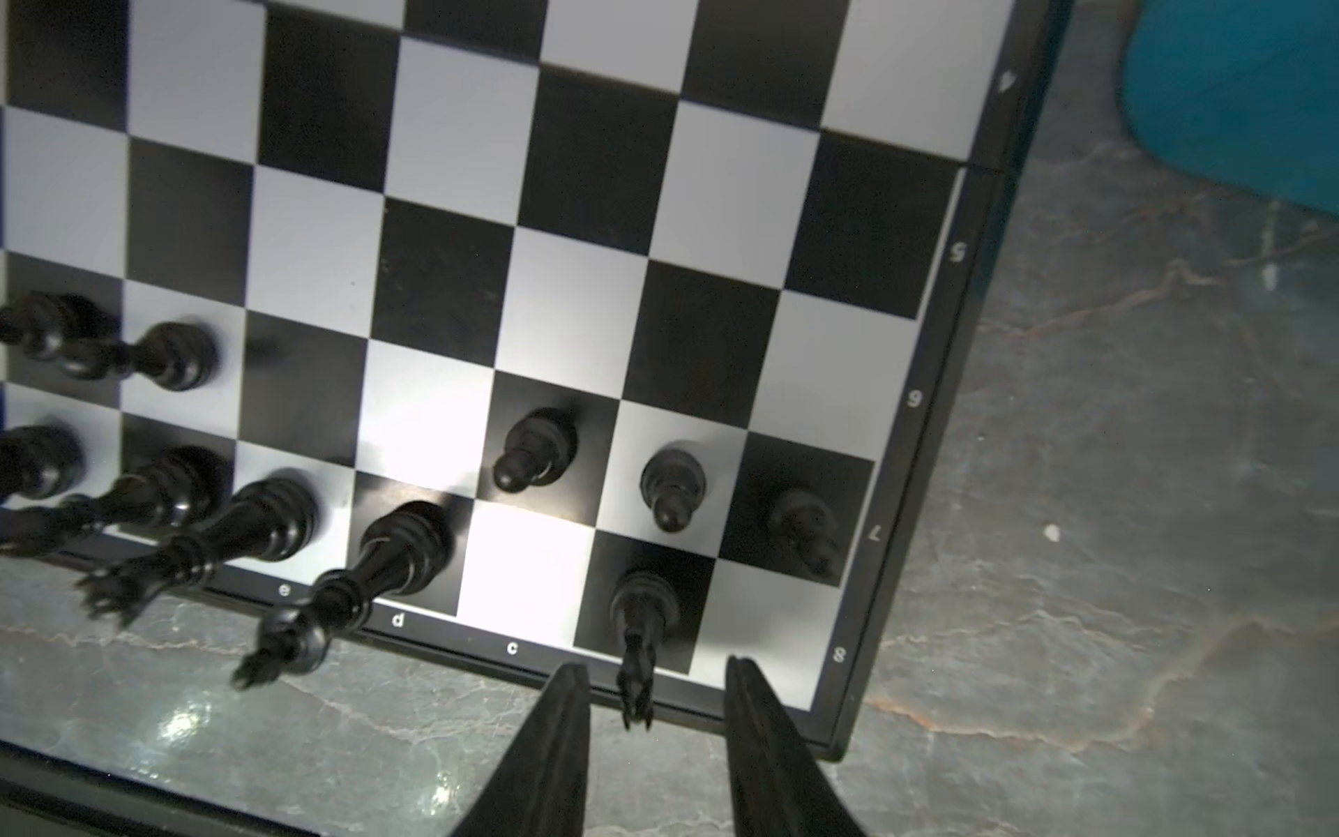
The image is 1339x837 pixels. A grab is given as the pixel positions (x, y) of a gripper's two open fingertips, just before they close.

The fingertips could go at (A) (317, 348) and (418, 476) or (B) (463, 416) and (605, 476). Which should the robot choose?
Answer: B

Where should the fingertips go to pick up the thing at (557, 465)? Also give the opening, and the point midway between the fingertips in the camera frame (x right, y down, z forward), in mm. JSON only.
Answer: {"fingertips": [[484, 495], [589, 410]], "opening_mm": 32, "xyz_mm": [-28, 9, 110]}

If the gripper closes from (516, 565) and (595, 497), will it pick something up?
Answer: No

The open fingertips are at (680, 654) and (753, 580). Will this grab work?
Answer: No

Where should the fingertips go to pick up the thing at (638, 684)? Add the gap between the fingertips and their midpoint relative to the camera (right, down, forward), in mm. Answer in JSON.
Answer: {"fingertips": [[573, 611], [706, 629]], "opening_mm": 32, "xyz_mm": [-4, 46, 113]}

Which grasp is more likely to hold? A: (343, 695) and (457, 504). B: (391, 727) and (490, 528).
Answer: A

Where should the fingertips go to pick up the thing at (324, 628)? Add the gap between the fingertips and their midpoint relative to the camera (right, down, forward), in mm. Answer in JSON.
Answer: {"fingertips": [[301, 495], [440, 655]], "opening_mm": 45, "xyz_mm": [-62, 34, 104]}

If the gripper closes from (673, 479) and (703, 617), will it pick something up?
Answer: No

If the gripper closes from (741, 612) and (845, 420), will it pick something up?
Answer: Yes

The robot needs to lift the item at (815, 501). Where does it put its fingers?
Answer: [[786, 447], [819, 587]]

